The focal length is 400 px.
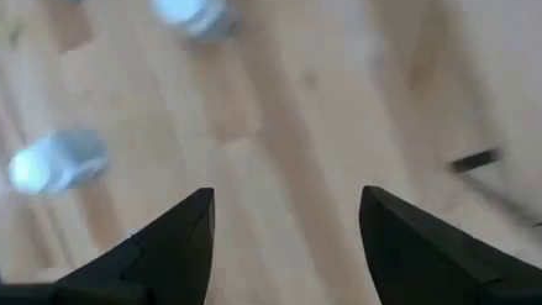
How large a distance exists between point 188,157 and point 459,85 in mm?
259

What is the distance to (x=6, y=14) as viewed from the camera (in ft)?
1.335

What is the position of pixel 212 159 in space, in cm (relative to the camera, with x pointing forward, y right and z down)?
(39.8, -5.8, 0.7)

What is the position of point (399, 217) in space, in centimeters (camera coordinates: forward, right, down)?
(8.6, 2.7, 1.4)

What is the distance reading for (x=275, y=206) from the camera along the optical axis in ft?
1.296

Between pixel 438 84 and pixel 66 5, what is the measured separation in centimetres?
37.2

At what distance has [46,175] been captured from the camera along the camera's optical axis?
33.6cm

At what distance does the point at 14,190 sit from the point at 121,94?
17.7cm

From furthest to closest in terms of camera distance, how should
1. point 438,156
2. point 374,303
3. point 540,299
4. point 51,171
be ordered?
point 374,303 → point 438,156 → point 51,171 → point 540,299

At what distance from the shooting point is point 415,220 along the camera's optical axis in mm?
86

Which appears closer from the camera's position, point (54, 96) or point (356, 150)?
point (356, 150)

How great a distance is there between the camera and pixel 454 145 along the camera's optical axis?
14.22 inches

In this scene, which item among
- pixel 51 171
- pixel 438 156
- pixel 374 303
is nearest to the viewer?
pixel 51 171

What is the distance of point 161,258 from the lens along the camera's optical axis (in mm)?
66

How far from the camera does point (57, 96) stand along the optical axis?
41.3cm

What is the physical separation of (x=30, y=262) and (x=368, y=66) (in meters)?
0.428

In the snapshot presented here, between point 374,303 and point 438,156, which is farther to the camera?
point 374,303

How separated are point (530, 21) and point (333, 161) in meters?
0.199

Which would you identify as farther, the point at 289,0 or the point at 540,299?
the point at 289,0

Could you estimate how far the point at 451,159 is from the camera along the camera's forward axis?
1.193 ft

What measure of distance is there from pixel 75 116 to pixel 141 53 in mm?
101

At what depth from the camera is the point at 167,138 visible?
402 millimetres

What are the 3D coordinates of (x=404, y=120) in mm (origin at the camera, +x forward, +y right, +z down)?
(365, 119, -29)
